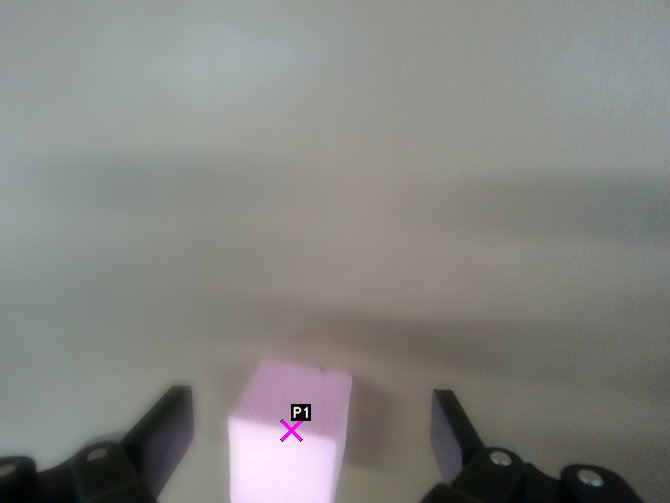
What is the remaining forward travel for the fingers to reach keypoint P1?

about 4.8 cm

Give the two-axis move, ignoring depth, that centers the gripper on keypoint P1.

1.5 cm left and 3.5 cm down

